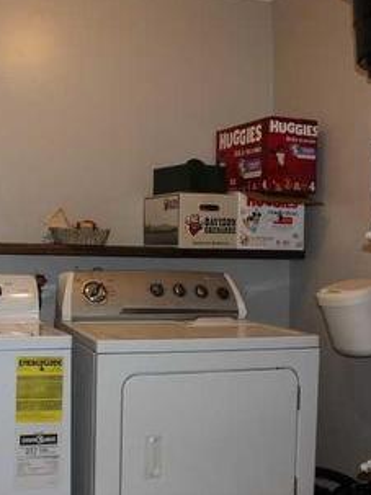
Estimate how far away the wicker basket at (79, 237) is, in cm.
256.1
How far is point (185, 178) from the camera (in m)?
2.719
